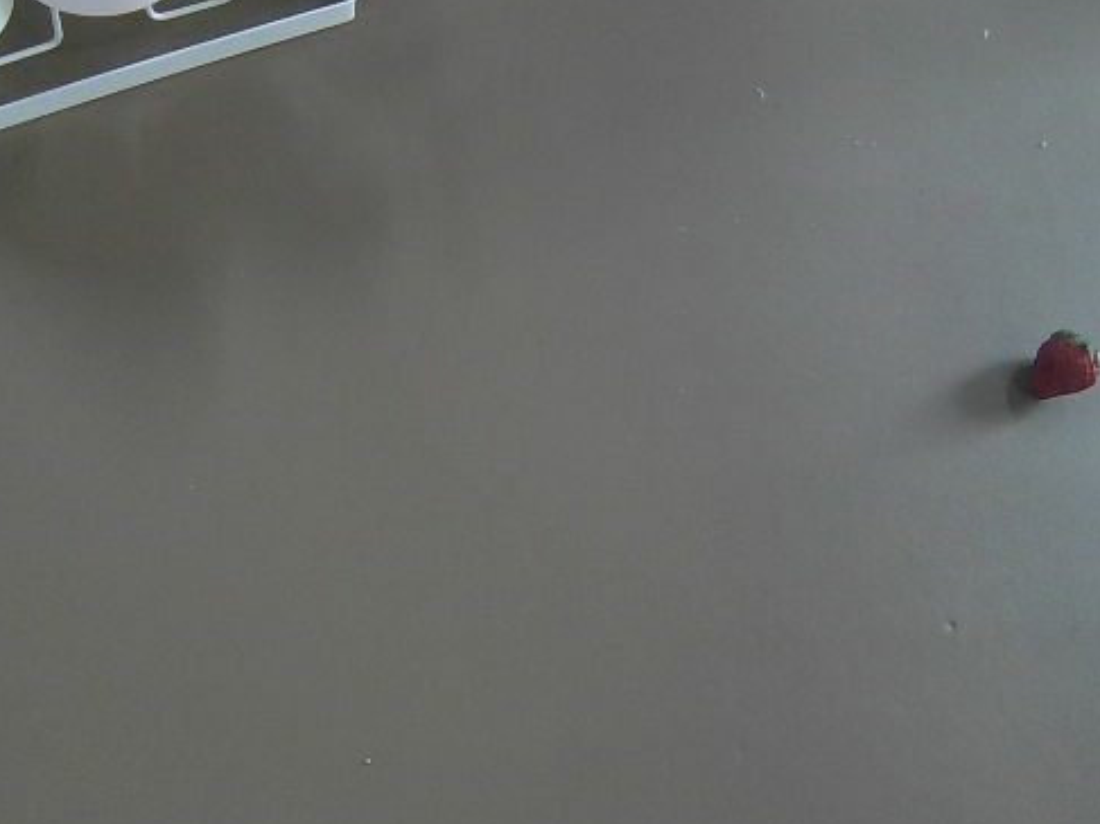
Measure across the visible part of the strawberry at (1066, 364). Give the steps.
Real span ≈ 3.3 cm
Opposite edges: (1066, 330), (1066, 393)
Span in pixels = 393 - 330 = 63 px
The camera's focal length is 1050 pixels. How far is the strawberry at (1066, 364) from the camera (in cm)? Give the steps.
Distance = focal length · real span / span in pixels = 1050 · 3.3 / 63 = 55.0 cm
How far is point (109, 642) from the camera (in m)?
0.43
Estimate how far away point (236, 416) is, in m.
0.47
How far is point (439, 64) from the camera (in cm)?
55.6
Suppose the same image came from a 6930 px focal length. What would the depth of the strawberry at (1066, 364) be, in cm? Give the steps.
Distance = focal length · real span / span in pixels = 6930 · 3.3 / 63 = 363.0 cm
